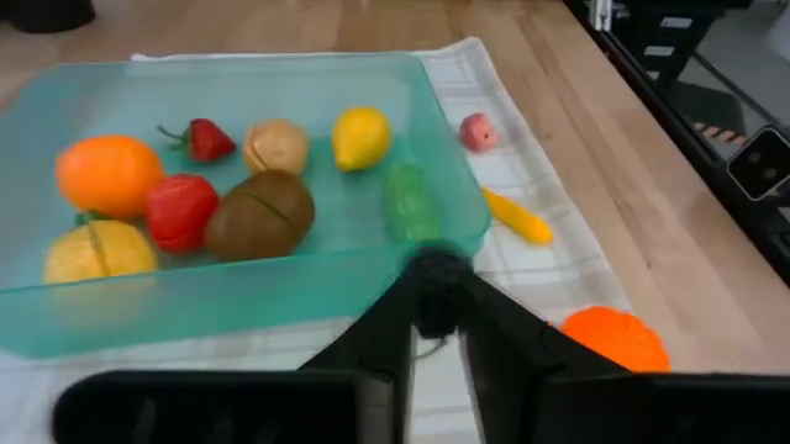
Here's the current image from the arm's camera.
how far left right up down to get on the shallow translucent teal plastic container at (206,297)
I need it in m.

0.100 m to the left, 0.040 m down

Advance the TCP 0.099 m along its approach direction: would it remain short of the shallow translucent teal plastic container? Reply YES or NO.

NO

